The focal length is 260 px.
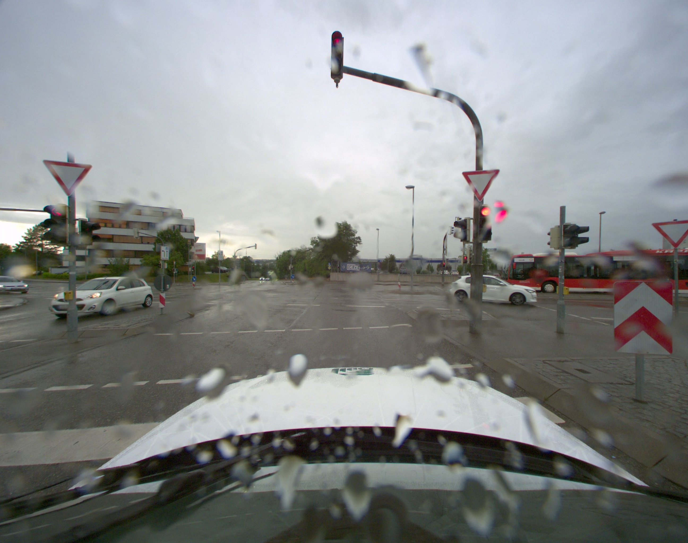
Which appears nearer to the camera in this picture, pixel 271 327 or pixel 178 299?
pixel 271 327

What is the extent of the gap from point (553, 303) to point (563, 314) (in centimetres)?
15

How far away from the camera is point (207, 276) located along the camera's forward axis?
57912 millimetres

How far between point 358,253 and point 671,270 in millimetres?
37293

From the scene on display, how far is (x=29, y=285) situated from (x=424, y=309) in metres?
33.0

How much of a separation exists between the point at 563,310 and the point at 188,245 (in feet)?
214

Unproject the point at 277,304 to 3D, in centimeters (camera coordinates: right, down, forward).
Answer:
(-351, 167, 1259)

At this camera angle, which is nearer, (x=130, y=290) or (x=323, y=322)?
(x=323, y=322)

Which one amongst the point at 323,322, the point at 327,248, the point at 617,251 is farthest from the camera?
the point at 327,248

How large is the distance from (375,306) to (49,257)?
4432 inches

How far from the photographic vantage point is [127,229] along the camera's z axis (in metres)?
56.1

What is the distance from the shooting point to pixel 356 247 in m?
52.3

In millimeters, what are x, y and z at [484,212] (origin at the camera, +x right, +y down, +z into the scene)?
(3203, -1338, 6062)

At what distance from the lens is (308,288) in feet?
82.5

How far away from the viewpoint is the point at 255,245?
139ft

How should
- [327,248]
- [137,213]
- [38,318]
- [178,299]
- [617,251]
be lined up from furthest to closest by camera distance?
[137,213], [327,248], [617,251], [38,318], [178,299]

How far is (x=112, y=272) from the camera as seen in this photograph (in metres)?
50.6

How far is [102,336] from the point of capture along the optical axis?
633cm

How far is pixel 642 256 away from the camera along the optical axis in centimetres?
1744

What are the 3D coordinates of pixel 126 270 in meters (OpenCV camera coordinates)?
(-44.91, 0.10, 51.91)

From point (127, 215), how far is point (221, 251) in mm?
34859

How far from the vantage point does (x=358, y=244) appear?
1993 inches

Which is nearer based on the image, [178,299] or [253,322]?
[253,322]
